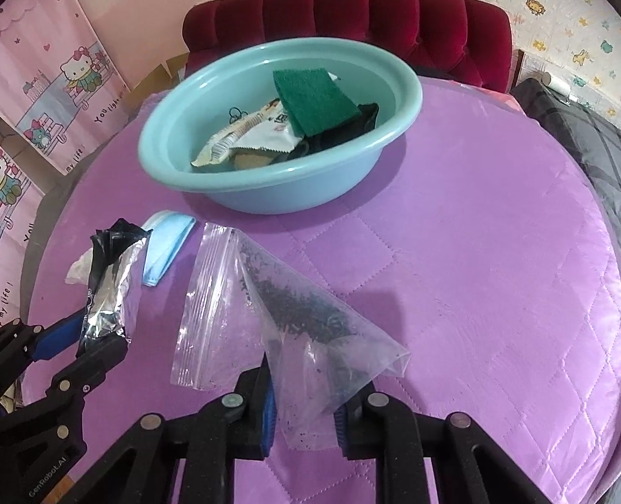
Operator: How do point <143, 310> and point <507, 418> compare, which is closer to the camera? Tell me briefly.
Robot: Point <507, 418>, it seems.
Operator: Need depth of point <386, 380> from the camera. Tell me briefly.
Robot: 6.9 inches from the camera.
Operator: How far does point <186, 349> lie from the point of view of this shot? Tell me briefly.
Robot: Roughly 5.4 inches.
